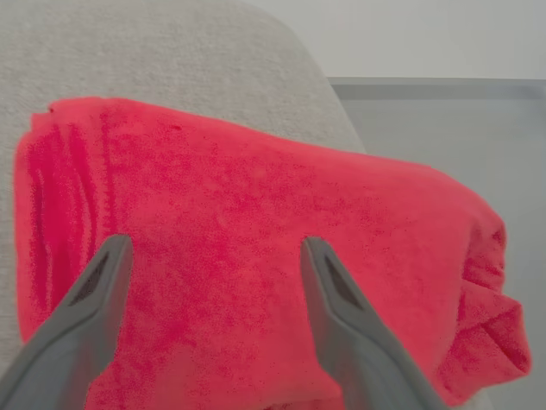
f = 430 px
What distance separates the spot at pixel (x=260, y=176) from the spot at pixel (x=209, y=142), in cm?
I'd say 2.5 centimetres.
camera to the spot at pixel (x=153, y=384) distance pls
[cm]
Roughly 13.4 centimetres.
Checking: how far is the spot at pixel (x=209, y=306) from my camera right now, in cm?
Estimated at 14.7 centimetres.
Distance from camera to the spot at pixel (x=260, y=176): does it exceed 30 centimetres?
no
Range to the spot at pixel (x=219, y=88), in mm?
The spot at pixel (x=219, y=88) sits about 278 millimetres away.
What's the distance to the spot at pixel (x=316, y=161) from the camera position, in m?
0.185 metres from the camera.
